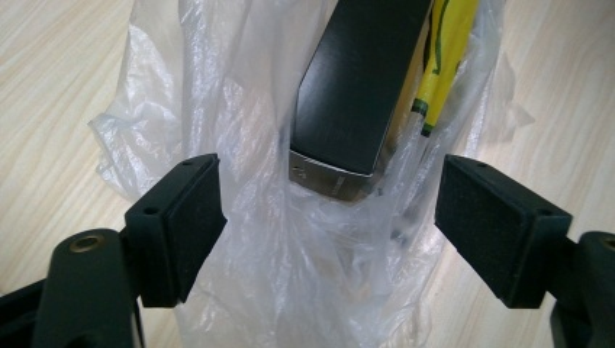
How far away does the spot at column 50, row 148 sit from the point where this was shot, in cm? 20.3
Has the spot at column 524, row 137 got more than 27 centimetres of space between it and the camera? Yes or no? no
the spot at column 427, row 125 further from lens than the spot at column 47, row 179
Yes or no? no
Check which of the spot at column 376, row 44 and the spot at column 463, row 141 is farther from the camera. spot at column 463, row 141
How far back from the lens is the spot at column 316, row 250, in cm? 18.1
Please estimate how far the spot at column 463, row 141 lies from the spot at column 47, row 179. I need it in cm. 27.0
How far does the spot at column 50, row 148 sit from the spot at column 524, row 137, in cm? 31.3
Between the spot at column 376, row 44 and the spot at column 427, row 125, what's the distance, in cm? 5.0
